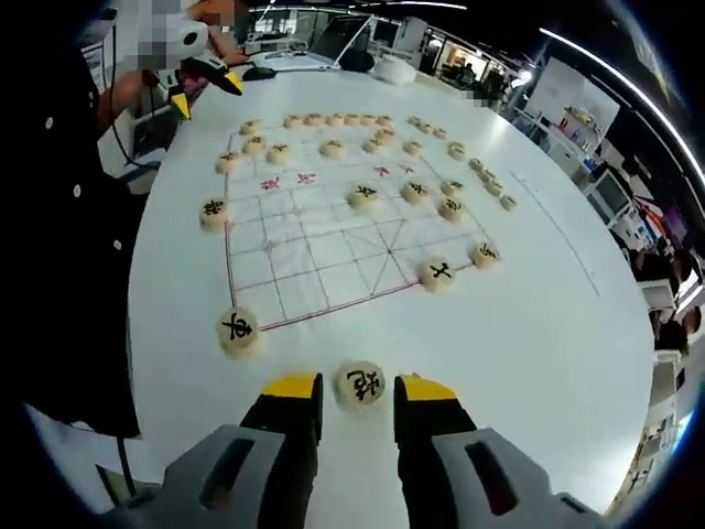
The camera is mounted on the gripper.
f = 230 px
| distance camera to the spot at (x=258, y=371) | 12 centimetres. |
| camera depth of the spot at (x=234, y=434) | 5 centimetres. |
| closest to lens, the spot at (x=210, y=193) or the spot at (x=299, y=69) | The spot at (x=210, y=193). |
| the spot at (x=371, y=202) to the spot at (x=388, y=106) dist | 35 centimetres. |
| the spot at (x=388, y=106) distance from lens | 40 centimetres. |
